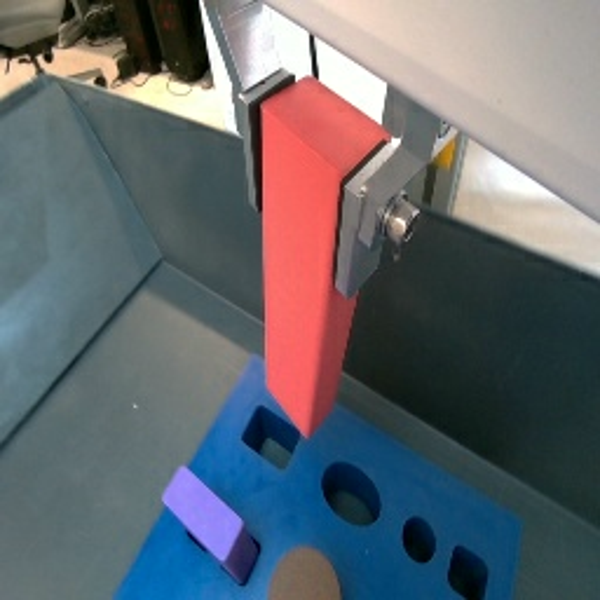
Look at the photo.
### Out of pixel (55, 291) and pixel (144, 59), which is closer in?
pixel (55, 291)

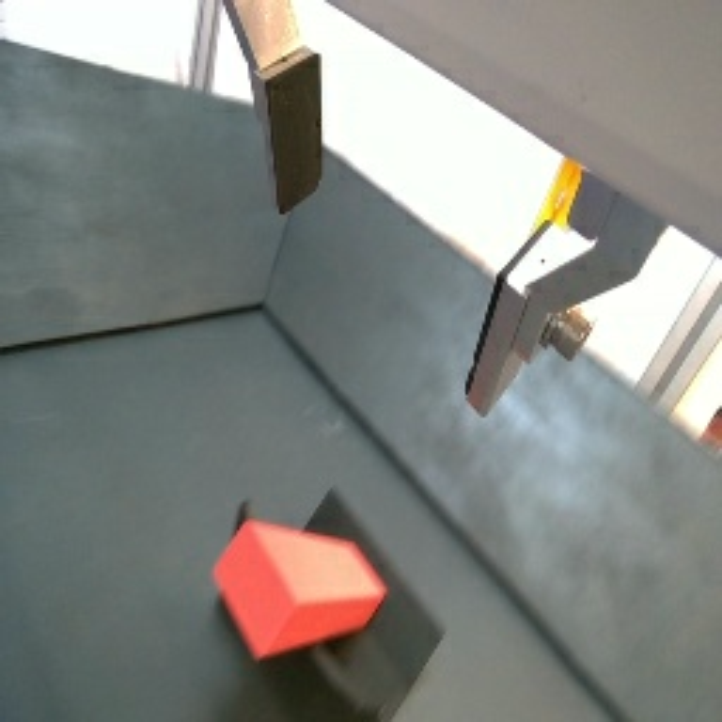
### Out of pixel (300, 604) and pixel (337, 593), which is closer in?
pixel (300, 604)

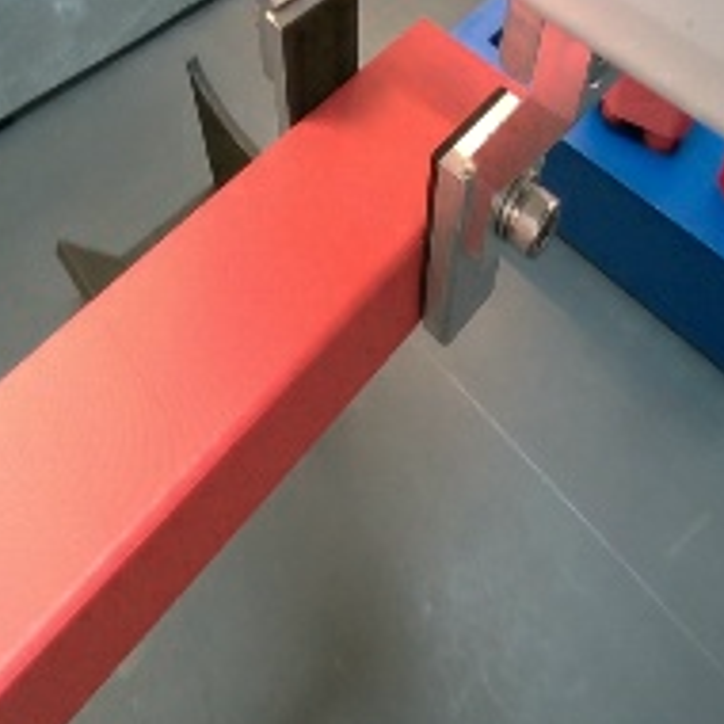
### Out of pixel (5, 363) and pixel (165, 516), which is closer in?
pixel (165, 516)

